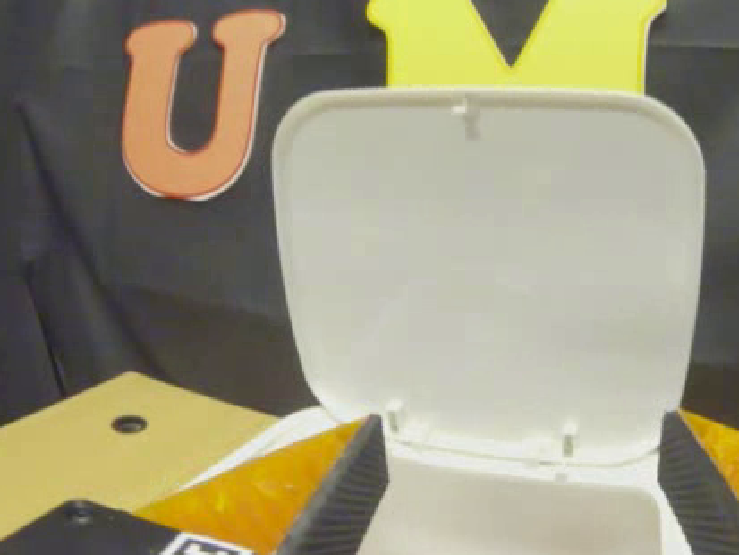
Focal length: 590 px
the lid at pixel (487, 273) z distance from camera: 24.7 centimeters
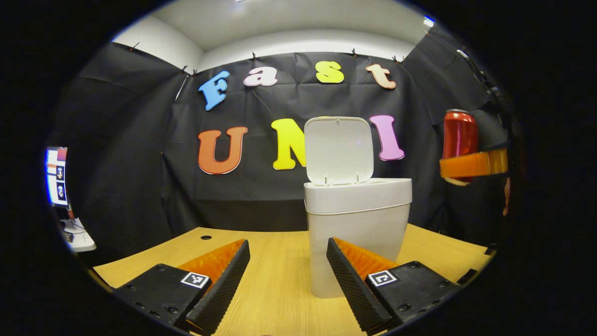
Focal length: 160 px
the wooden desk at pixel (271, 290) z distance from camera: 25.0 centimeters
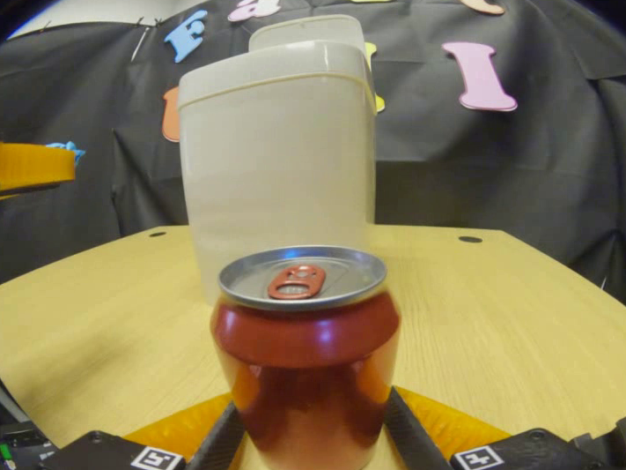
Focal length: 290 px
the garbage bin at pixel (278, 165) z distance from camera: 24.3 centimeters
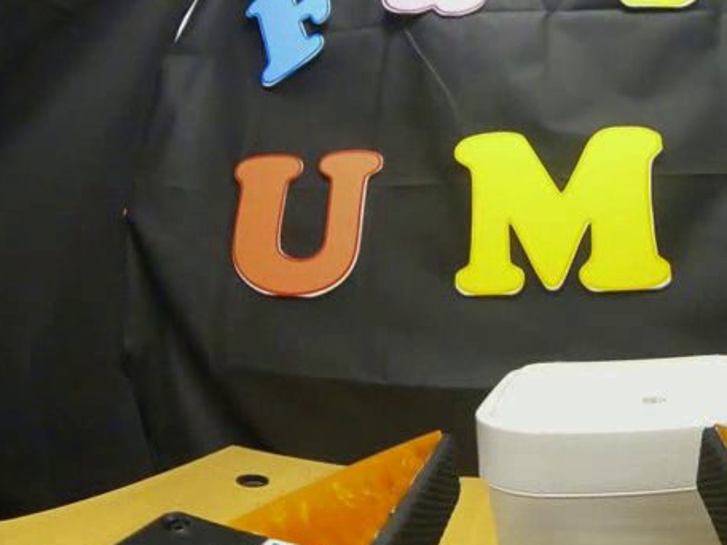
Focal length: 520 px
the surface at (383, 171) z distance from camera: 87.5 centimeters
